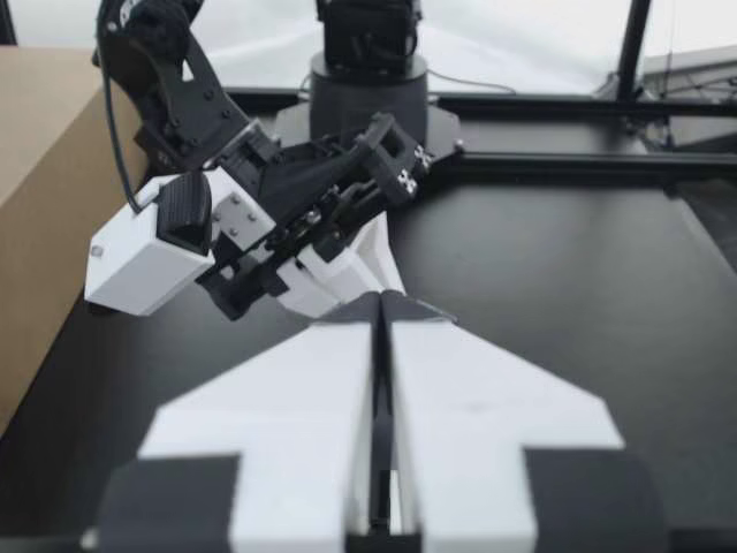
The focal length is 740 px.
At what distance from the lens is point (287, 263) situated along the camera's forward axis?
0.375 metres

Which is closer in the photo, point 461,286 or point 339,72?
point 461,286

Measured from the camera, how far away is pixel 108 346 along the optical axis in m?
0.528

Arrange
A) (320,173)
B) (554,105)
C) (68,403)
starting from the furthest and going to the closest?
(554,105), (68,403), (320,173)

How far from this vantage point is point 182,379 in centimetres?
50.2

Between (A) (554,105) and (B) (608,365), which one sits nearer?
(B) (608,365)

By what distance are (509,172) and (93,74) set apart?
1.324ft

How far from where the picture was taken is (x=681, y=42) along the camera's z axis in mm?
1096

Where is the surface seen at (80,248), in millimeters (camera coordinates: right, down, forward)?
(-242, -19, 571)

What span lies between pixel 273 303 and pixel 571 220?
29.2 cm

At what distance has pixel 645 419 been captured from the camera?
0.482 m

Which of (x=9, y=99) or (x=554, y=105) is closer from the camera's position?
(x=9, y=99)

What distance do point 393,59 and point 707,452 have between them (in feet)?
1.420

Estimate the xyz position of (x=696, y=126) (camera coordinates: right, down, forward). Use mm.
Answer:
(370, -178, 892)

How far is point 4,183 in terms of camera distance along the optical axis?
1.521 feet

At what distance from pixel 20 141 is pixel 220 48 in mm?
512

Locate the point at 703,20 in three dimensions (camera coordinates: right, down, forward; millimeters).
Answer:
(495, -402, 1166)

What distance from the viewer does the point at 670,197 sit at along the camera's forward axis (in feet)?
2.374

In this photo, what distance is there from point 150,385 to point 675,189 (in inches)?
20.99

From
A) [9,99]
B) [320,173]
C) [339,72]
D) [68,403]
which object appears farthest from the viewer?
[339,72]

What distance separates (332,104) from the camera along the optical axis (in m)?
0.717

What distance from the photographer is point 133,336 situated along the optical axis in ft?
1.759

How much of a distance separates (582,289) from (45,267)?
40.5 cm
